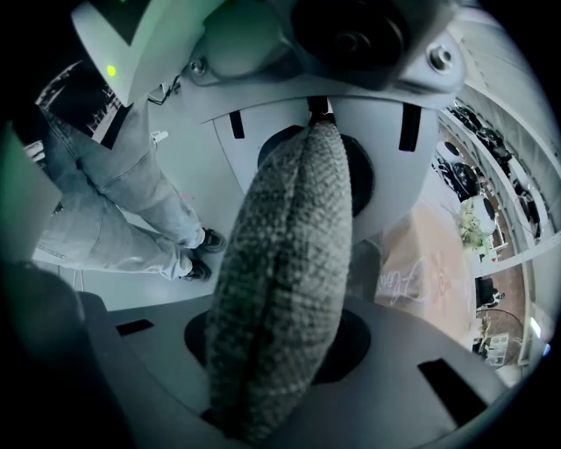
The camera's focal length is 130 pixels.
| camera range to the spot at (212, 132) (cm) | 118.2 |
